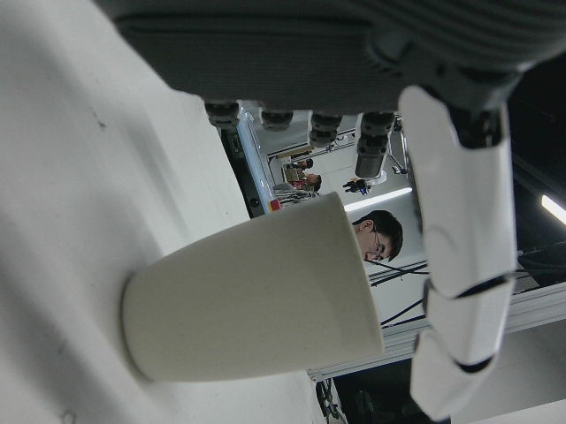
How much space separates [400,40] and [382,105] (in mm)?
24

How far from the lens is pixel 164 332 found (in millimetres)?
169

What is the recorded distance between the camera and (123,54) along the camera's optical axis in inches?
10.67

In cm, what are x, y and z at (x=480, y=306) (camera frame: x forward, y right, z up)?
(8.4, 4.0, -2.0)

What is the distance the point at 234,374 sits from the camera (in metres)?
0.174

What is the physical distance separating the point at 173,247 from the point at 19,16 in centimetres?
14.9

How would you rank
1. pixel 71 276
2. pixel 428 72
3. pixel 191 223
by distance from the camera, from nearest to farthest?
1. pixel 428 72
2. pixel 71 276
3. pixel 191 223

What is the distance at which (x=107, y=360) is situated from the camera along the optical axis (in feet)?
0.529

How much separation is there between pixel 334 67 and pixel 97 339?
13.8 centimetres

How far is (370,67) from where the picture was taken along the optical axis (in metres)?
0.082

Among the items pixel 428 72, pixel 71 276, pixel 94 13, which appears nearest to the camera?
pixel 428 72

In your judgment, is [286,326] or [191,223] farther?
[191,223]

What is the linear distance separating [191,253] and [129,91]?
0.455 ft

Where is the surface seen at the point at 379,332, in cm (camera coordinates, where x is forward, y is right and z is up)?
(15.5, 3.6, -4.6)

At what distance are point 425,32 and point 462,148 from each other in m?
0.022

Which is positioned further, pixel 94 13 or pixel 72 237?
pixel 94 13

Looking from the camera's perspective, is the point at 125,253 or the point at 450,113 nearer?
the point at 450,113

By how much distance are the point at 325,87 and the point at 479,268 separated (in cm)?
4.9

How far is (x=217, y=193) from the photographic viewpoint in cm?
44.0

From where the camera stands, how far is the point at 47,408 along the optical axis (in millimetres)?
124

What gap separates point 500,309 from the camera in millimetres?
86

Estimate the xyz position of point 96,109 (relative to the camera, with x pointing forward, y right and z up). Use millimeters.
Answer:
(211, -97, 52)

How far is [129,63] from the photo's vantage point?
278mm
